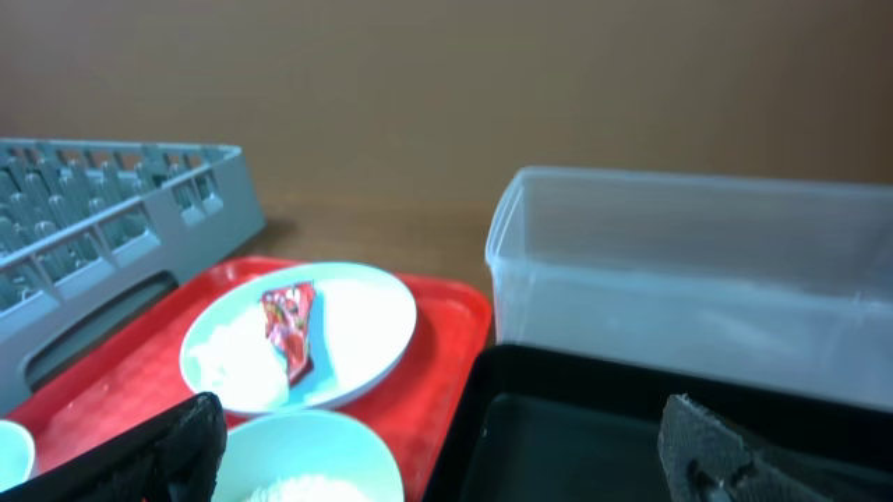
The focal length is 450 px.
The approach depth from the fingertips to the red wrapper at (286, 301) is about 11.0in.
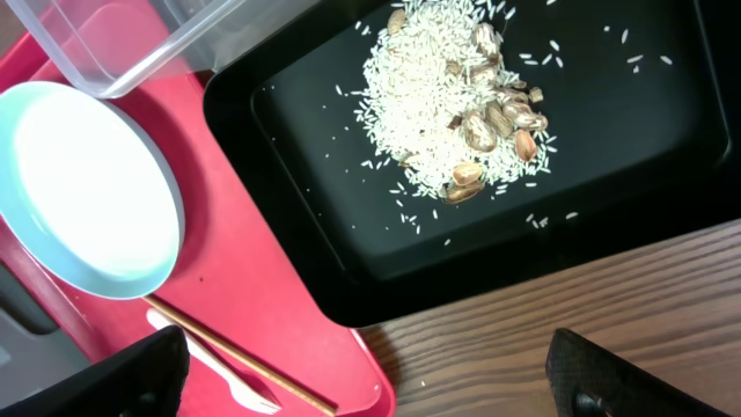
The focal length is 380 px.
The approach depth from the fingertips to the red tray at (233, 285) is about 7.6in.
